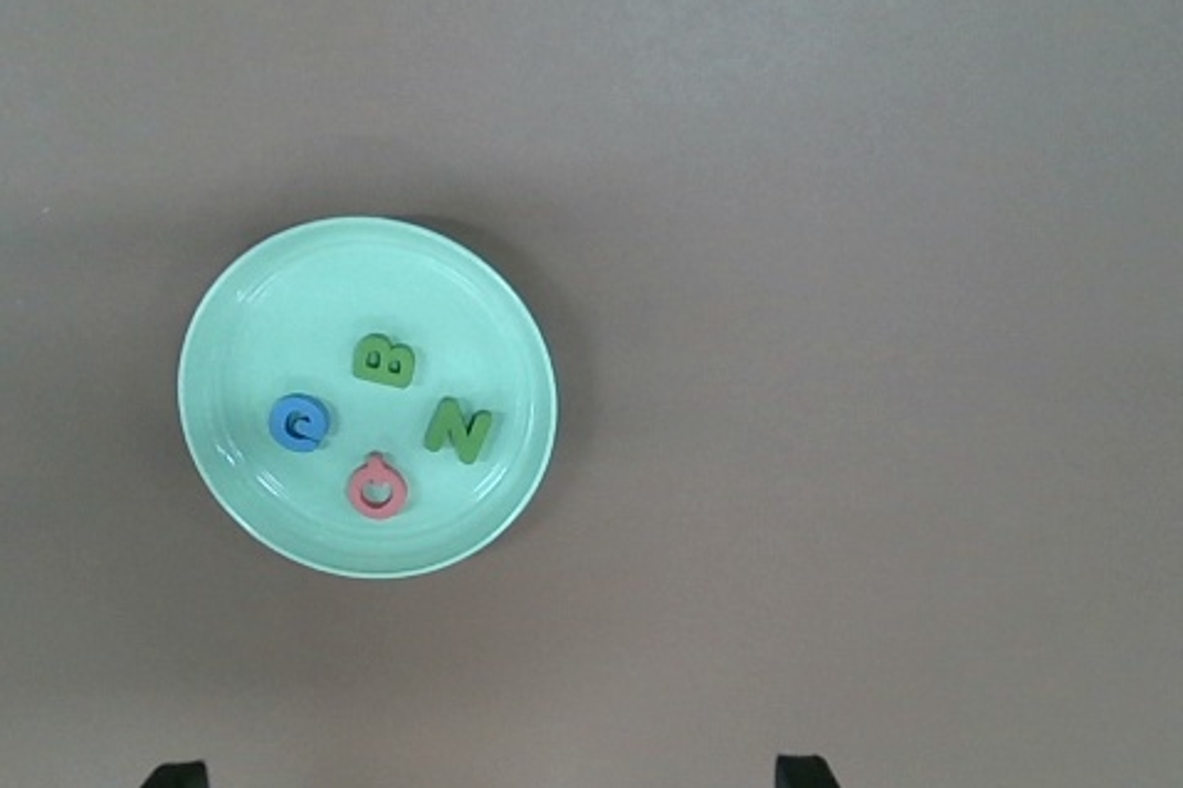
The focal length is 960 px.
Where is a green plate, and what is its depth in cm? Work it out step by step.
Location: (366, 384)
Edge pixels: (234, 264), (500, 529)
Apparent size = √((500 - 234)² + (529 - 264)²) = 375 px
Actual size ≈ 19.6 cm
Distance = focal length × actual size / apparent size = 960 × 19.6 / 375 = 50.2 cm
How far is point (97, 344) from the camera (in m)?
0.52
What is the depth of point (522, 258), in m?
0.50
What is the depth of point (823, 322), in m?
0.51
